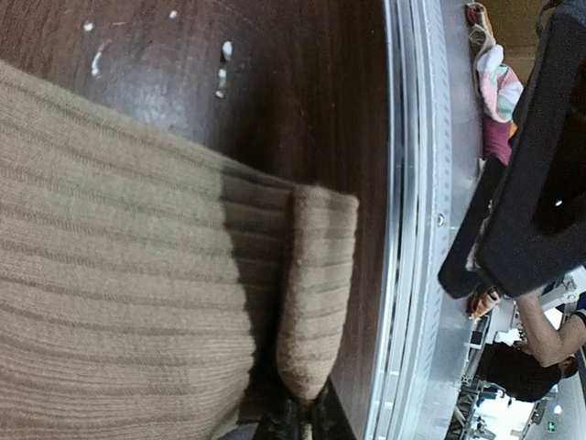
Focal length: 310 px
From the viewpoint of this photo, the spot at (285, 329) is 8 centimeters away.
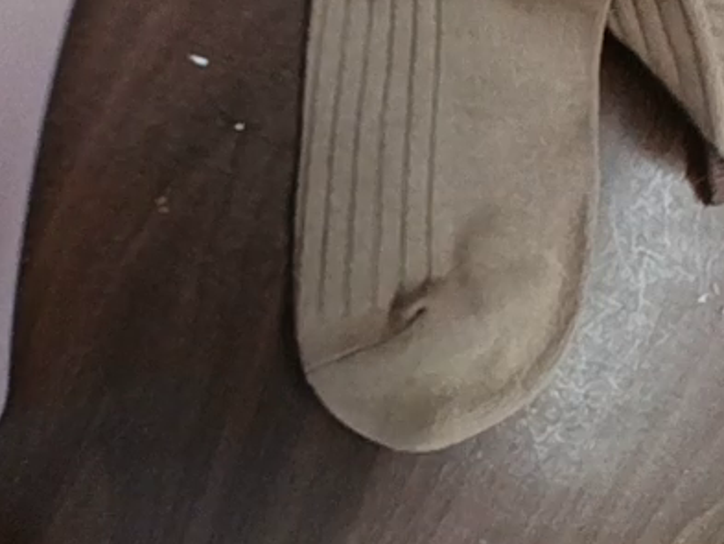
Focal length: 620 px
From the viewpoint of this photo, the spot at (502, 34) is 15 centimeters away.
